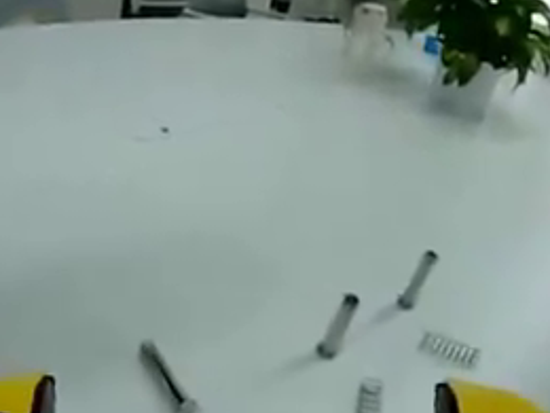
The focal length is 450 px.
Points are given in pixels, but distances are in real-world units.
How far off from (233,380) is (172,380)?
0.138ft

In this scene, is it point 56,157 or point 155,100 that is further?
point 155,100

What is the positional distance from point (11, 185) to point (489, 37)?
83.5cm

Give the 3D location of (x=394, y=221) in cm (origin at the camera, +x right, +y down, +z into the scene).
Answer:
(13.5, 1.8, 49.5)

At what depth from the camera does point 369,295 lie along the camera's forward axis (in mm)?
386

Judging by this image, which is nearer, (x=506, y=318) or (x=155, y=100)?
(x=506, y=318)

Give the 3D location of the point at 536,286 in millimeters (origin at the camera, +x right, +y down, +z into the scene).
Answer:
(295, 94, 439)

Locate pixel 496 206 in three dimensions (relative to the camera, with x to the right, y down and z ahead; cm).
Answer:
(31.2, 0.3, 57.9)

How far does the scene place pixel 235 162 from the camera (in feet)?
1.739

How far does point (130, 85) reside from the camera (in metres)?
0.665

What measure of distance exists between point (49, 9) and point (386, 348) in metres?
1.266

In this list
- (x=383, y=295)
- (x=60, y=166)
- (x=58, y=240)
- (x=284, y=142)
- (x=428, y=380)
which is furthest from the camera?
(x=284, y=142)

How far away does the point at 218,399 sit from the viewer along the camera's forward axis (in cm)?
27.4

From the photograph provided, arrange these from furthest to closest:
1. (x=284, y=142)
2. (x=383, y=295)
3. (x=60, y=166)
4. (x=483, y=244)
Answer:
(x=284, y=142), (x=483, y=244), (x=60, y=166), (x=383, y=295)

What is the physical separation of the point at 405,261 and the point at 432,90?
2.033 ft

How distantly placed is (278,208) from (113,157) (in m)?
0.197

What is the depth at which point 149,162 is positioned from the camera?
49.5 cm

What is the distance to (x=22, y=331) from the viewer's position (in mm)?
275

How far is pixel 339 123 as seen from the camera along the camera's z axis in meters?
0.698

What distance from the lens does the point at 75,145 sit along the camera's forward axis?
1.607ft

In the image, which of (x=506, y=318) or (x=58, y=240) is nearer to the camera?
(x=58, y=240)

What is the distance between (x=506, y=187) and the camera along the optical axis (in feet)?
2.096

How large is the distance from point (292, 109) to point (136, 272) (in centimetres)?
44.2
